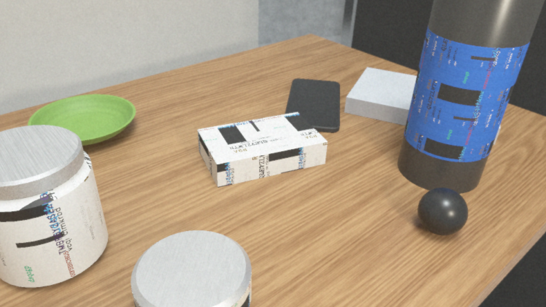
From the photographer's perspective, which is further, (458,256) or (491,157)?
(491,157)

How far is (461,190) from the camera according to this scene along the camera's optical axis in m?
0.450

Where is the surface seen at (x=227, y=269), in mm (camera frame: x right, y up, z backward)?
(-32, -83, -311)

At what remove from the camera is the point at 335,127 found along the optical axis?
54.8 centimetres

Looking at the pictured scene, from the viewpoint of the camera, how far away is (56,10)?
72.2cm

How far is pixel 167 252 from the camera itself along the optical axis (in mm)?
323

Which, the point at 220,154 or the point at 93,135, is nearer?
the point at 220,154

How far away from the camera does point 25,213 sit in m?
0.293

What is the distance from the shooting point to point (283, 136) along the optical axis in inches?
18.88

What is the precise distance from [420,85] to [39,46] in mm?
620

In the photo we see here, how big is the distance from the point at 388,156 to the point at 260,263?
0.732 feet

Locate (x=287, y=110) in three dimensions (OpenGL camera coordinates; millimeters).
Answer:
(20, 58, -583)

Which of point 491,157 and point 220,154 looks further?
point 491,157

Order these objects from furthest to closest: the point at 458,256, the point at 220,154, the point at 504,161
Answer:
1. the point at 504,161
2. the point at 220,154
3. the point at 458,256

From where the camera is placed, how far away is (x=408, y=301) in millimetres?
336

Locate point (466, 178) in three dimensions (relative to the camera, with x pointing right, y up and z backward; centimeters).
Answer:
(19.5, -2.5, -44.3)

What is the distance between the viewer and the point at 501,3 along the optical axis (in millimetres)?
349

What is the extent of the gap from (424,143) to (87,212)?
0.315 meters

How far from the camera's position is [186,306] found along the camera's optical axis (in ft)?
0.931

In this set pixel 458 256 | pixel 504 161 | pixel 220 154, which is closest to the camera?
pixel 458 256

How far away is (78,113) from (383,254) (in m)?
0.412

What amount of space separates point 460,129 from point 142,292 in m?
0.311

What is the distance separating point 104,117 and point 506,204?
473 mm
